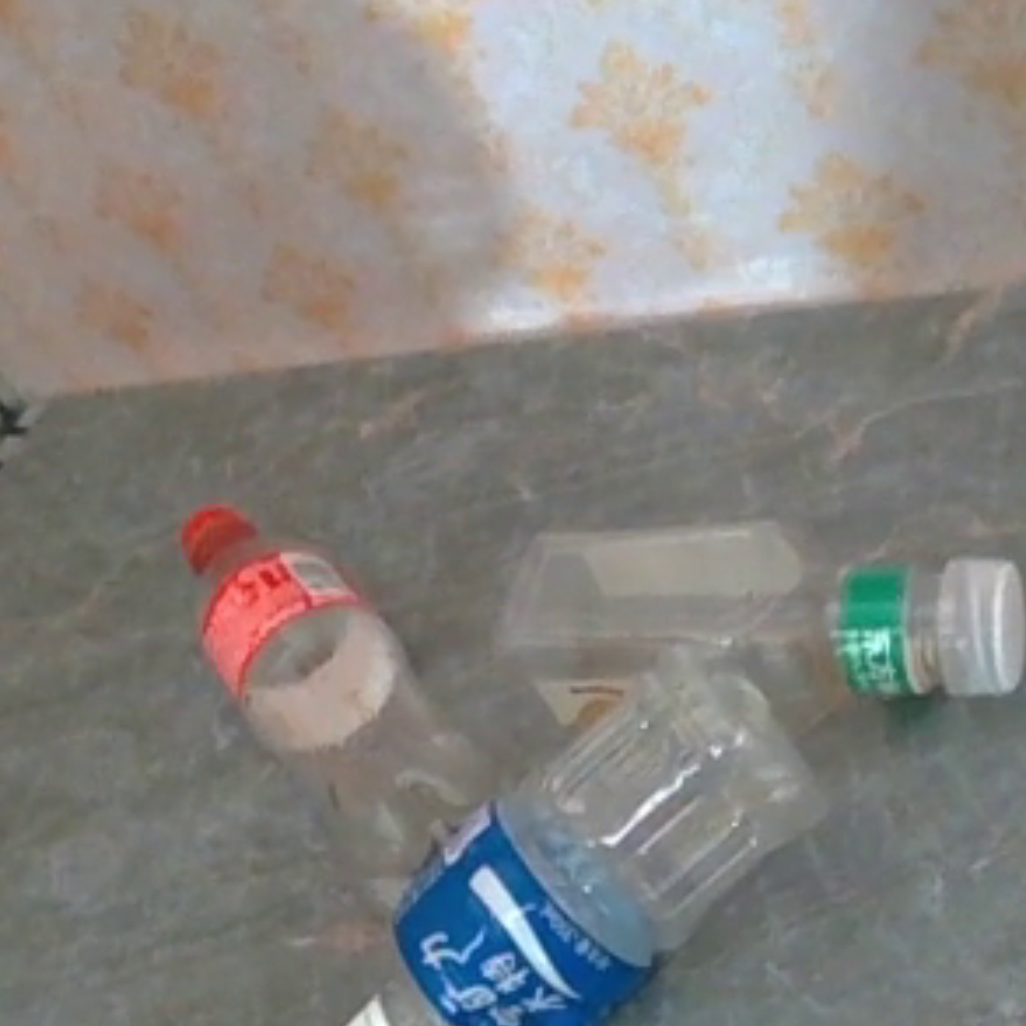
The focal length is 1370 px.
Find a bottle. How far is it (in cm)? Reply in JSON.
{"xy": [541, 915], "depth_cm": 37.3}
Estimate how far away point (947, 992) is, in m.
0.37
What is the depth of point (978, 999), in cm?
37.0
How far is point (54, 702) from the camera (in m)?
0.62
